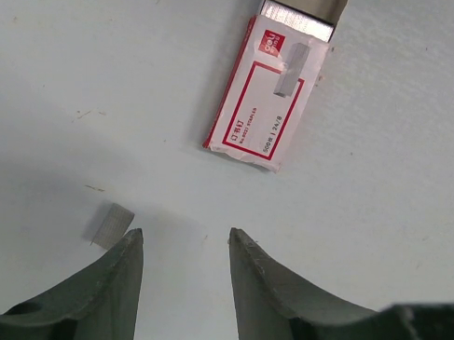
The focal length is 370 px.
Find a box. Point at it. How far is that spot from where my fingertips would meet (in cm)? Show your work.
Where the fingertips would meet: at (185, 224), depth ≈ 14.9 cm
Box: at (284, 47), depth ≈ 16.6 cm
Ahead = object depth - fingertip depth = 16.6 - 14.9 = 1.7 cm
Right of the fingertips ≈ 4.5 cm
Down from the fingertips ≈ -7.9 cm
Distance = √(ahead² + right² + down²) = √(1.7² + 4.5² + (-7.9)²) = 9.2 cm
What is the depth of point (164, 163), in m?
0.188
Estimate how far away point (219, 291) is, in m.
0.208
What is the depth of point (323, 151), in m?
0.191
